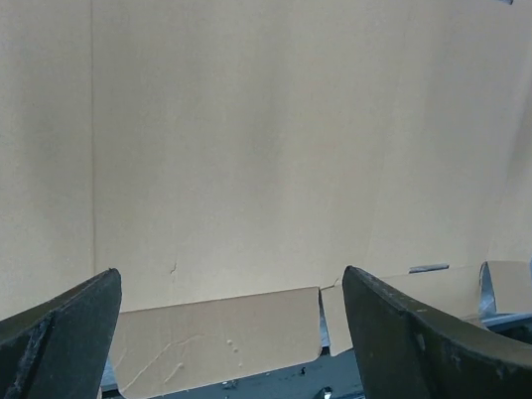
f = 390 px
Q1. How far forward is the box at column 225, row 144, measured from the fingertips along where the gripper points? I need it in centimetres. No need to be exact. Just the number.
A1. 14

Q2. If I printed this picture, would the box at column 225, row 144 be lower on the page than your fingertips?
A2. no

